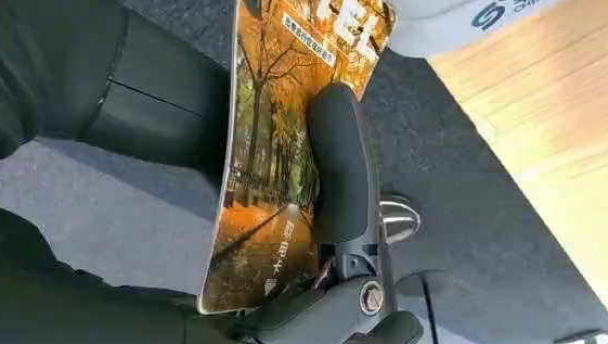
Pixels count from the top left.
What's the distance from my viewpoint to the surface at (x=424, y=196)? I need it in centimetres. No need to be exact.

That's 158 cm.

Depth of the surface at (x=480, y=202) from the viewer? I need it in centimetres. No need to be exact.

About 162 cm from the camera.

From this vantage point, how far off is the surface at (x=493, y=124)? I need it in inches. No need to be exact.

The depth is 9 in.

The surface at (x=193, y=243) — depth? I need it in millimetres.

It's about 1764 mm away.

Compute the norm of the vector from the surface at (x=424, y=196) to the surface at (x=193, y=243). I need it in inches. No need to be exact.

34 in or so.

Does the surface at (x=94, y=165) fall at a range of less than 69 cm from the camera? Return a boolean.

false

